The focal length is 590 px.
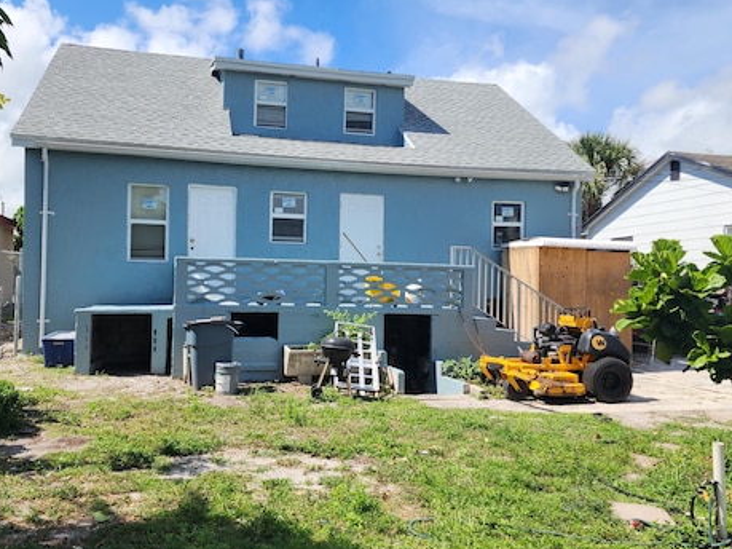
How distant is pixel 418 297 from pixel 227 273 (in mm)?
3426

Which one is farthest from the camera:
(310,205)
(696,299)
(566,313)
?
(310,205)

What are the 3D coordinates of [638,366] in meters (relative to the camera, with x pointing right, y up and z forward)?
(5.67, -1.93, 12.81)

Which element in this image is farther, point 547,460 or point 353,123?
point 353,123

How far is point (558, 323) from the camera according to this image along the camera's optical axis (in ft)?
30.8

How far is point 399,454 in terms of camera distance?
5.68m

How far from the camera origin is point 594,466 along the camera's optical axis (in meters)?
5.53

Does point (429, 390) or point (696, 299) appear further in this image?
point (429, 390)

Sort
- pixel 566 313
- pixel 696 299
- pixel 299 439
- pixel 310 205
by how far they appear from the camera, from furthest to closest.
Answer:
pixel 310 205
pixel 566 313
pixel 299 439
pixel 696 299

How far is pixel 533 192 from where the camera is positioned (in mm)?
13772

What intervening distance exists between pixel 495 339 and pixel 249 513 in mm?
7450

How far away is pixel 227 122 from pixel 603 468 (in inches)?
410

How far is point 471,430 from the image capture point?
22.2ft

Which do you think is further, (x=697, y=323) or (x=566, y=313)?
(x=566, y=313)

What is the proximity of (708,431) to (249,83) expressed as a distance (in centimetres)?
1091

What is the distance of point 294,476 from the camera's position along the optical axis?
4956 mm

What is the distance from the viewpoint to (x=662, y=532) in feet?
13.4

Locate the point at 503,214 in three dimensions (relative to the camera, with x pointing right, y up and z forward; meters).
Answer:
(3.06, 1.33, 13.66)

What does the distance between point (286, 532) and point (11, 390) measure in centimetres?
433

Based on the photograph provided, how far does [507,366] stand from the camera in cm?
899

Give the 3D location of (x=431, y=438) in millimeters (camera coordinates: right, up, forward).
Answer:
(687, -1745, 6354)

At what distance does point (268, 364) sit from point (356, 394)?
1.89 m

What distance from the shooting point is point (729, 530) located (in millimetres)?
4166
